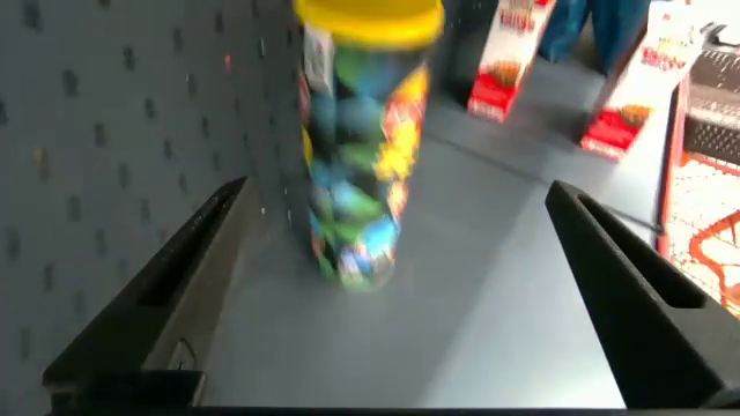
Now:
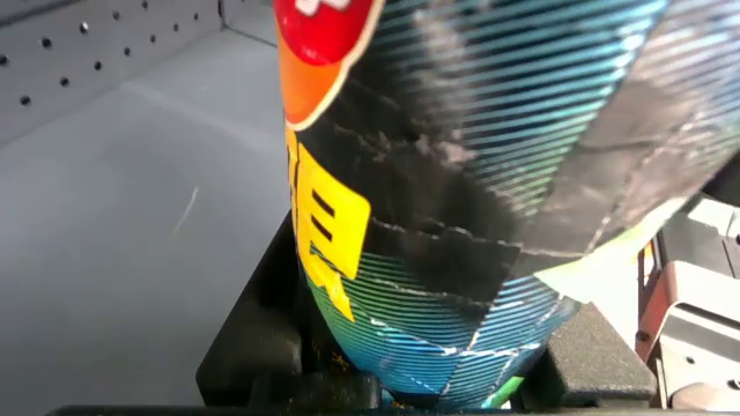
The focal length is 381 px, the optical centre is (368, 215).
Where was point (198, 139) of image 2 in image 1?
[414, 229]
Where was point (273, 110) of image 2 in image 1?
[457, 204]
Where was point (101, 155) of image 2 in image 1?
hidden
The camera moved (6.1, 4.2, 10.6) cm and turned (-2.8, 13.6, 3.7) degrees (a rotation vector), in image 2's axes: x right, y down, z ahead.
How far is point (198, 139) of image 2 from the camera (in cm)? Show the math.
Match in image 1: (414, 229)
Lens distortion: small
Corrected for the turn = (414, 229) rotated by (2.8, -13.6, -3.7) degrees = (323, 210)
Disparity in x = 323 - 198 = 125 px
Pixels from centre = 323 - 368 = -45 px
Depth = (focal length · move right - pixels from centre · move ahead) / disparity = (381 · 6.1 - (-45) · 10.6) / 125 = (2324.1 - (-477)) / 125 = 2801.1 / 125 = 22.4 cm
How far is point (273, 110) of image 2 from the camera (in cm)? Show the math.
Match in image 1: (457, 204)
Lens distortion: small
Corrected for the turn = (457, 204) rotated by (2.8, -13.6, -3.7) degrees = (364, 183)
Disparity in x = 364 - 273 = 91 px
Pixels from centre = 364 - 368 = -4 px
Depth = (focal length · move right - pixels from centre · move ahead) / disparity = (381 · 6.1 - (-4) · 10.6) / 91 = (2324.1 - (-42.4)) / 91 = 2366.5 / 91 = 26.0 cm
